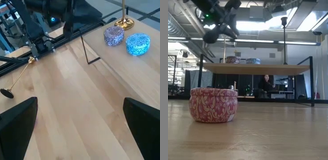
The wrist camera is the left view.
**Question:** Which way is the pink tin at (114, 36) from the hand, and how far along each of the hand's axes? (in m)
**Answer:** Move the gripper 0.125 meters to the right, 0.024 meters up and 0.357 meters forward.

